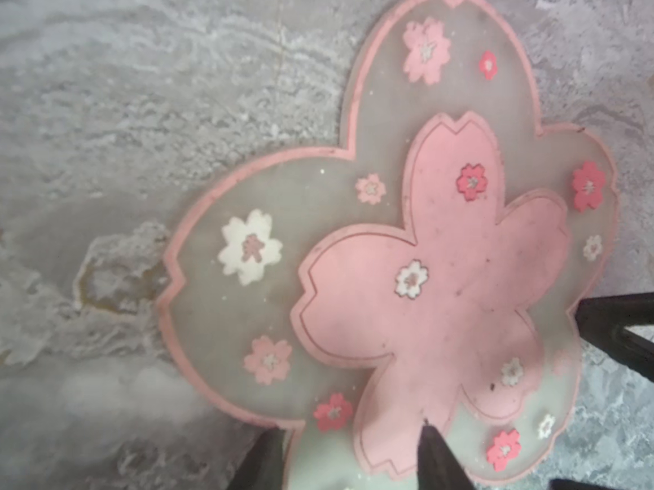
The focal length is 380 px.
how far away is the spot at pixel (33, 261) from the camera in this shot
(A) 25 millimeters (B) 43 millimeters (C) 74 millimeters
(C) 74 millimeters
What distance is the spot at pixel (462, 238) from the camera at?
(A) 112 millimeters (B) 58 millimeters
(A) 112 millimeters
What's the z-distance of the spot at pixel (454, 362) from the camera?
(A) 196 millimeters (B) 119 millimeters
(B) 119 millimeters
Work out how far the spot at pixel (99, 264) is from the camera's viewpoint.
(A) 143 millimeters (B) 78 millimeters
(B) 78 millimeters
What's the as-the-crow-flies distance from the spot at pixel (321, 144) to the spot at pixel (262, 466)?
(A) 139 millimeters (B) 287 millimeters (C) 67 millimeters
(C) 67 millimeters
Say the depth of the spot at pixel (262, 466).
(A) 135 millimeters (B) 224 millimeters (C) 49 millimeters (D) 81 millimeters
(D) 81 millimeters
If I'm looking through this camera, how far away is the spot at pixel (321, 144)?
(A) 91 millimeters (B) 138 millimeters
(A) 91 millimeters
